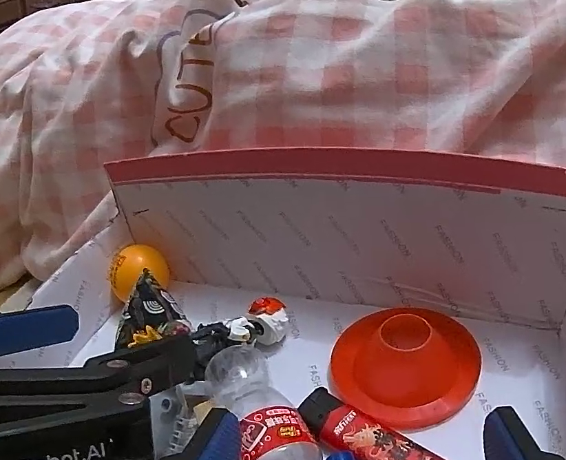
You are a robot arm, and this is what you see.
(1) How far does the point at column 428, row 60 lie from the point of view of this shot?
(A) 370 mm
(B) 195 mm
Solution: (B)
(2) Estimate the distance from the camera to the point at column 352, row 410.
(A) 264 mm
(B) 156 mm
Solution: (B)
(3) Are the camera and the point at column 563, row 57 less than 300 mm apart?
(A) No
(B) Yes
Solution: (B)
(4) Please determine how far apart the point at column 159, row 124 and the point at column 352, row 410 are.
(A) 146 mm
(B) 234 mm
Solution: (B)
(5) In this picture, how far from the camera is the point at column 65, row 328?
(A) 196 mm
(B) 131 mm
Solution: (A)
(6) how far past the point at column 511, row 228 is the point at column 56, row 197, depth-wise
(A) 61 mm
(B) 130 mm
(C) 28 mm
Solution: (B)
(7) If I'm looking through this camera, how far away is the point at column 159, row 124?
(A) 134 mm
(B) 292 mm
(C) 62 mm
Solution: (B)
